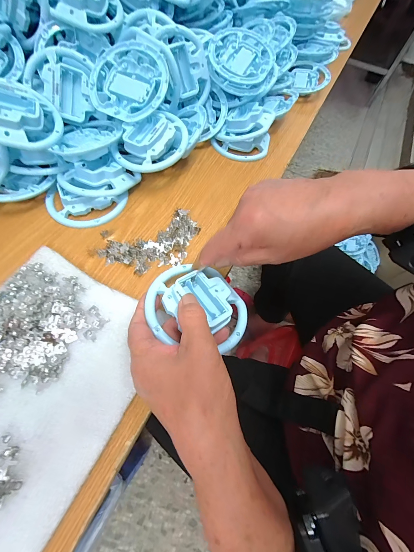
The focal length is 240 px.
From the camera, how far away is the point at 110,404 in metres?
0.21

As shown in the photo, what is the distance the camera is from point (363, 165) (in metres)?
1.83

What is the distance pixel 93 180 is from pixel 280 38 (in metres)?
0.45

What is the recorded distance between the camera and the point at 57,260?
27.8cm

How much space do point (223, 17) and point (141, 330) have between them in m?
0.58

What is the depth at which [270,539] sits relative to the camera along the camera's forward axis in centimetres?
14.9

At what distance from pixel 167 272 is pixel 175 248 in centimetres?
5.0

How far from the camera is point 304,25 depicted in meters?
0.50

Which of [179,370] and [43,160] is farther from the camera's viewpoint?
[43,160]

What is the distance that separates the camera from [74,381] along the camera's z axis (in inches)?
8.71

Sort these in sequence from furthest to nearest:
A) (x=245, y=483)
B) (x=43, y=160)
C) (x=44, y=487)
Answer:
(x=43, y=160) > (x=44, y=487) > (x=245, y=483)

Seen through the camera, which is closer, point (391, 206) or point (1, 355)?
point (391, 206)

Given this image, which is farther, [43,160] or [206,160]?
[206,160]

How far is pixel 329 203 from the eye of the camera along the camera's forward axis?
19.3cm

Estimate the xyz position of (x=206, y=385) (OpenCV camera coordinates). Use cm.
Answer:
(-0.1, 7.5, 16.6)

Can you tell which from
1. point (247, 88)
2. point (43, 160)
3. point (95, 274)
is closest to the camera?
point (95, 274)

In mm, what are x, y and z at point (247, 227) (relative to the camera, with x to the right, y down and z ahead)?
(34, -40, 198)

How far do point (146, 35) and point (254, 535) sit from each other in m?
0.51

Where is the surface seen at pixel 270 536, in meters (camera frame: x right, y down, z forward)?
(0.039, 0.162, 0.150)

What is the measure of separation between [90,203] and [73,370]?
205 mm

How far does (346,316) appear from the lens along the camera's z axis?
356 mm

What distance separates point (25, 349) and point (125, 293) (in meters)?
0.10

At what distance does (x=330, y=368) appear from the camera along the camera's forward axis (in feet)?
0.94
